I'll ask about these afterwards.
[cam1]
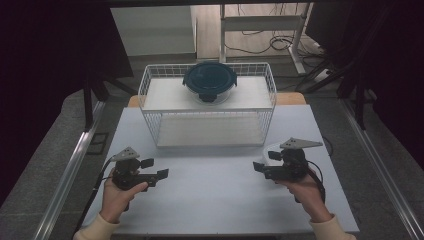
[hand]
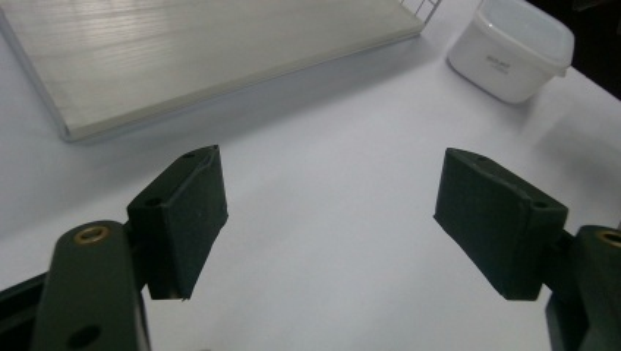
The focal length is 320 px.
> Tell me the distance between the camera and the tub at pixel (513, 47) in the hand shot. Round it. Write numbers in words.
thirteen inches
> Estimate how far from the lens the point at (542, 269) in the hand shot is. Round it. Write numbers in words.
three inches
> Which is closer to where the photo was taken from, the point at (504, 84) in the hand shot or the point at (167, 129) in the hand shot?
the point at (167, 129) in the hand shot
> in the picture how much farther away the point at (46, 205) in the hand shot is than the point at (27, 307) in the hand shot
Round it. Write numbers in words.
five inches
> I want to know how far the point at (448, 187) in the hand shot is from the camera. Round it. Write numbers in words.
four inches
